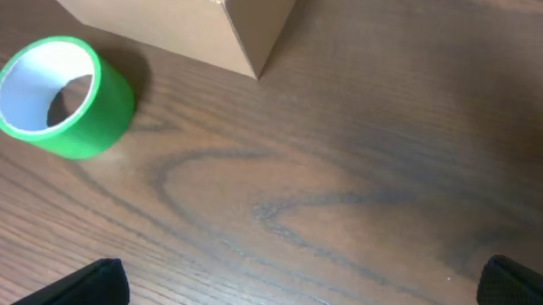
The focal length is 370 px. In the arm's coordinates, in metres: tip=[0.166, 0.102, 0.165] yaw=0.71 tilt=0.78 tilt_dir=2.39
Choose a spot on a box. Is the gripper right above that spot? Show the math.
Box: at (218, 30)
Where the gripper would land: (329, 284)
Error right in the picture ≈ -0.071 m
Error up in the picture ≈ 0.168 m
Picture right, in the arm's axes = (cos(yaw), sin(yaw)) = (cos(0.71), sin(0.71)) = (0.758, 0.652)
Picture up, in the arm's axes = (-sin(yaw), cos(yaw)) = (-0.652, 0.758)
Move = error right · picture right + error up · picture up = -0.071 · (0.758, 0.652) + 0.168 · (-0.652, 0.758) = (-0.163, 0.081) m
Target = tip + move = (0.166, 0.102) + (-0.163, 0.081) = (0.003, 0.183) m
Distance to move = √((-0.163)² + 0.081²) = 0.182 m
Lined up (within 0.02 m)? 0.182 ≥ 0.02, so no
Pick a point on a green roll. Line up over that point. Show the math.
Green roll: at (58, 59)
Where the gripper would land: (329, 284)
Error right in the picture ≈ -0.220 m
Error up in the picture ≈ 0.175 m
Picture right, in the arm's axes = (cos(yaw), sin(yaw)) = (cos(0.71), sin(0.71)) = (0.758, 0.652)
Picture up, in the arm's axes = (-sin(yaw), cos(yaw)) = (-0.652, 0.758)
Move = error right · picture right + error up · picture up = -0.220 · (0.758, 0.652) + 0.175 · (-0.652, 0.758) = (-0.281, -0.011) m
Target = tip + move = (0.166, 0.102) + (-0.281, -0.011) = (-0.115, 0.091) m
Distance to move = √((-0.281)² + (-0.011)²) = 0.281 m
Lined up to begin with (within 0.02 m)? 0.281 ≥ 0.02, so no
